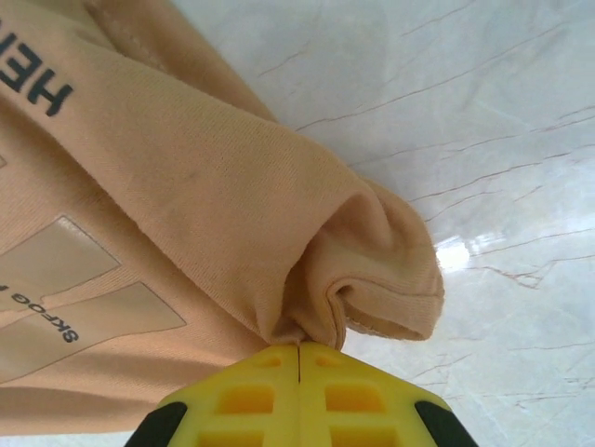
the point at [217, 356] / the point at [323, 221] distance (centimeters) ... 5.7
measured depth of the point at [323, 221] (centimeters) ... 8.5
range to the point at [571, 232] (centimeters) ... 10.0
